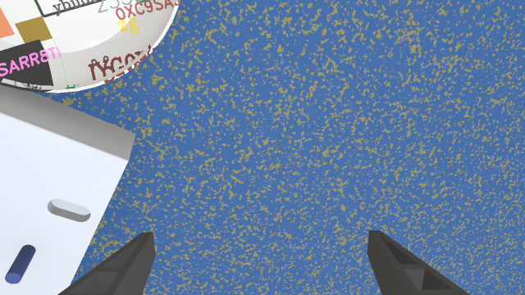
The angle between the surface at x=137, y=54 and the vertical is 45 deg.
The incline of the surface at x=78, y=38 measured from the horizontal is 0 deg.
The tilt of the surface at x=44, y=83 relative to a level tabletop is 45 deg.
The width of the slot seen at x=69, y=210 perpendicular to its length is 1 cm.
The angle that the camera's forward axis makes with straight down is 27 deg.
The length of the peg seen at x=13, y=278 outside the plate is 2 cm.
